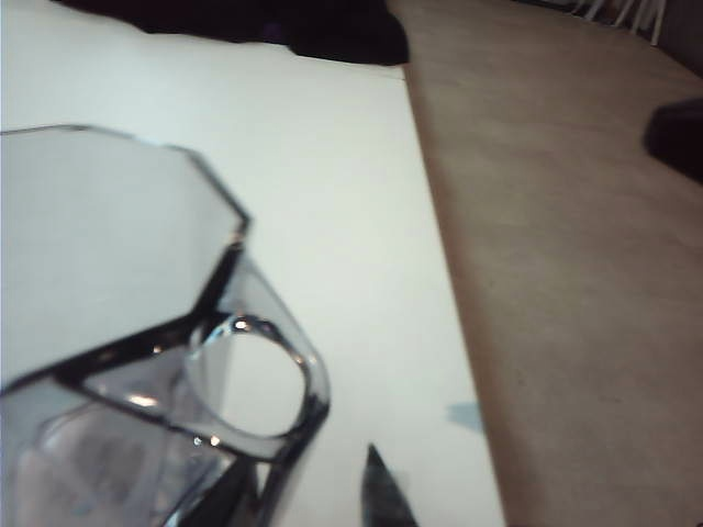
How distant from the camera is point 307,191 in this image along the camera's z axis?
31.3cm

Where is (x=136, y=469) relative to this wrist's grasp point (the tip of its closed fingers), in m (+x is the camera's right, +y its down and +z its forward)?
(-0.065, 0.030, 0.071)

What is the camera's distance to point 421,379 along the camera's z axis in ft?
0.71

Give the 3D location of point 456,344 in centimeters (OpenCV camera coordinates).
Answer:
(4.5, 3.8, 23.5)

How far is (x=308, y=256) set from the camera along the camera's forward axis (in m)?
0.27

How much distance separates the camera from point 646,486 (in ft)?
3.28

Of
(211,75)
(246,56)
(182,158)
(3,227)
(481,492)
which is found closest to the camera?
(481,492)

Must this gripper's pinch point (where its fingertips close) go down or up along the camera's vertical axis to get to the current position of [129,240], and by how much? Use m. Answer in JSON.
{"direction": "up", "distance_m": 0.050}

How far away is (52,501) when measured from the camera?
153 millimetres

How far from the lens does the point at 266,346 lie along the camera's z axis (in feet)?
0.71

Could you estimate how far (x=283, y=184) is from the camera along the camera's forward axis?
0.31 m

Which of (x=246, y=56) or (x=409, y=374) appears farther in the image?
(x=246, y=56)

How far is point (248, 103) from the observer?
38.9cm

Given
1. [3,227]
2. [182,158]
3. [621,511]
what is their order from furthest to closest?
1. [621,511]
2. [182,158]
3. [3,227]

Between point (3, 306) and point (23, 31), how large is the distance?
0.33 m

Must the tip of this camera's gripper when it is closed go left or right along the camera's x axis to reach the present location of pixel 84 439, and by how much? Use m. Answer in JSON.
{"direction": "left", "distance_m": 0.085}

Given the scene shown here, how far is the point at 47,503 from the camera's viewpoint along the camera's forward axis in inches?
6.01

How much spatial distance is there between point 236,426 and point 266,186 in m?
0.17

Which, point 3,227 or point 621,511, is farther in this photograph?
point 621,511

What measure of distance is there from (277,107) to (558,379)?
101.6cm

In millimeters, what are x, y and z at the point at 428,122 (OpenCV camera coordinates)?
(287, -601, 2104)

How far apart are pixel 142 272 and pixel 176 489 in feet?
0.36

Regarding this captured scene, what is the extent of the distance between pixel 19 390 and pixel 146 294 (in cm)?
6.2

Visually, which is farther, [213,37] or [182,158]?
[213,37]

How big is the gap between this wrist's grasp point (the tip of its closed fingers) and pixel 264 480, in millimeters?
90

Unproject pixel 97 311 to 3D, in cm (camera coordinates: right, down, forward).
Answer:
(-11.3, 2.0, 21.5)

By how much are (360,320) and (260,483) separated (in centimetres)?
8.9
